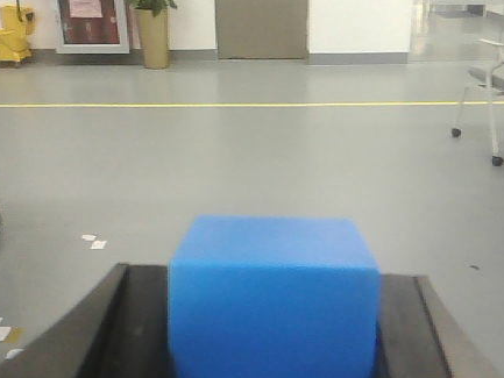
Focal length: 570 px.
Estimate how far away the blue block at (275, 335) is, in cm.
9.4
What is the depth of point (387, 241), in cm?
219.9
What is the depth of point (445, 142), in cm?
319.3
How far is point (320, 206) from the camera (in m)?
2.478
